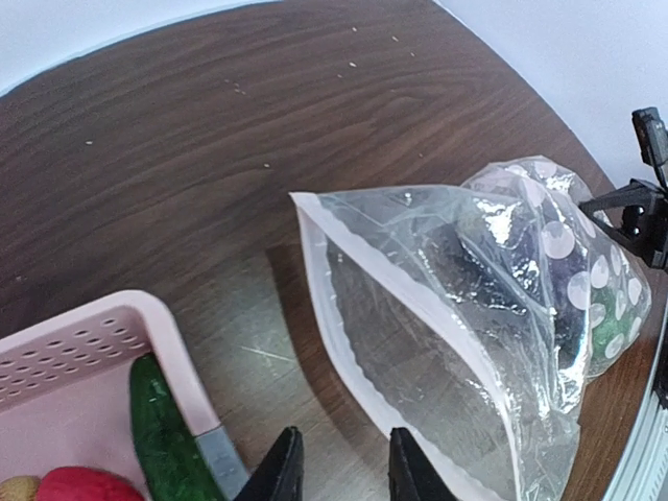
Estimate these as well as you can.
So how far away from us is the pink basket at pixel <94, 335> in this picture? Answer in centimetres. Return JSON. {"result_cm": 13.1}
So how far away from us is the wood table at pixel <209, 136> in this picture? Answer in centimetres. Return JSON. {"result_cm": 26.2}
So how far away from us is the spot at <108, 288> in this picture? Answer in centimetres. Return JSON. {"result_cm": 19.5}
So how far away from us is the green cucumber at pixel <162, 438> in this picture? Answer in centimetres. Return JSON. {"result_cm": 14.5}
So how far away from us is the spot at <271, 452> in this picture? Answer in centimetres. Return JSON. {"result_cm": 7.6}
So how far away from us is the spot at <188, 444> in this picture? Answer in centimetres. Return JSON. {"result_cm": 15.0}
